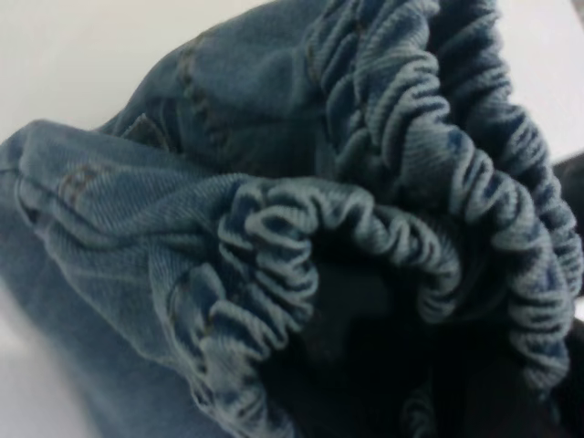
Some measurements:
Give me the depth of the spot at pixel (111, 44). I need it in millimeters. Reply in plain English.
Close to 372 mm.

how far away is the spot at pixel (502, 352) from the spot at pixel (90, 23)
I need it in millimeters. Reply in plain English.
Straight line: 354 mm.

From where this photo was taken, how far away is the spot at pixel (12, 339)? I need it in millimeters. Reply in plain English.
Depth: 296 mm.

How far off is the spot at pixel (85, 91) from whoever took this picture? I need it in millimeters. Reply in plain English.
Close to 354 mm.

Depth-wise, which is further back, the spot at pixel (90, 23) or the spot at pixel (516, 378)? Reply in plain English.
I think the spot at pixel (90, 23).

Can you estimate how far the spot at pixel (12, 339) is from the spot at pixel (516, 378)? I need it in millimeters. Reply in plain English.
About 276 mm.

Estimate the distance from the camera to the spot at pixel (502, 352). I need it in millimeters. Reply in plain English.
Close to 104 mm.

